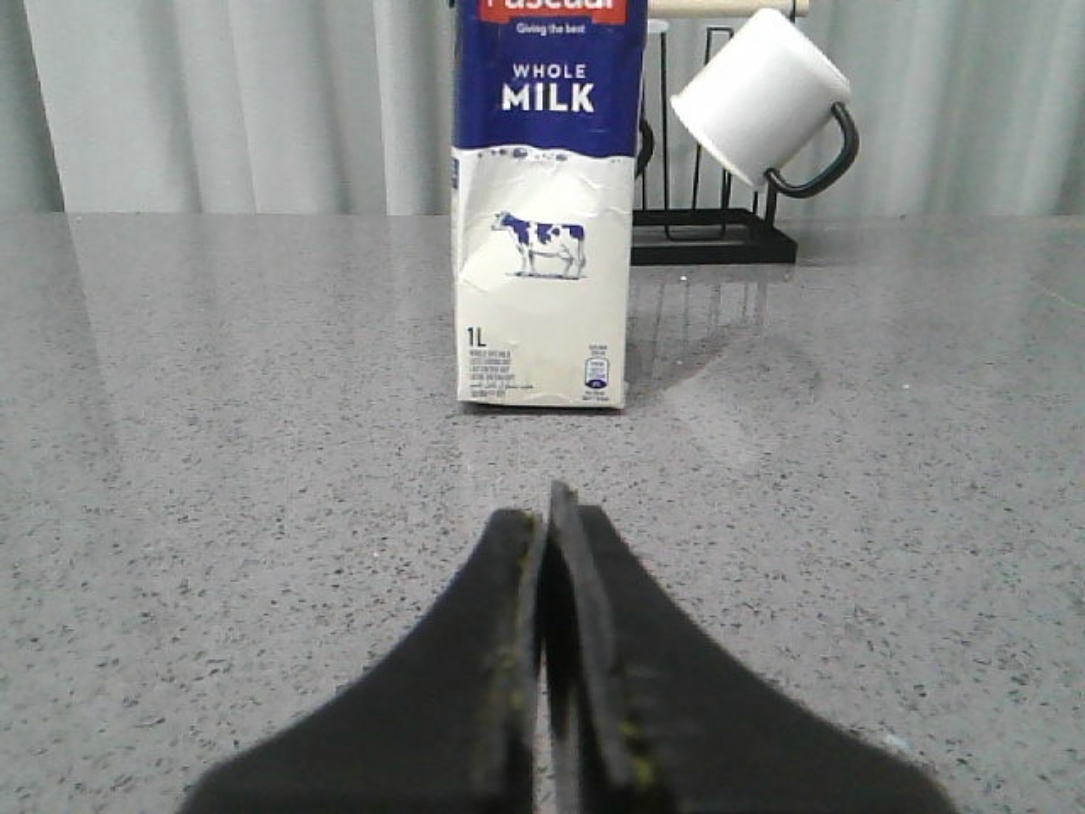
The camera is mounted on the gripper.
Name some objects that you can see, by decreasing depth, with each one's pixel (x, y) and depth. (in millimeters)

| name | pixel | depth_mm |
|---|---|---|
| black dish rack | [667, 231] | 674 |
| white mug | [768, 89] | 524 |
| milk carton | [548, 92] | 320 |

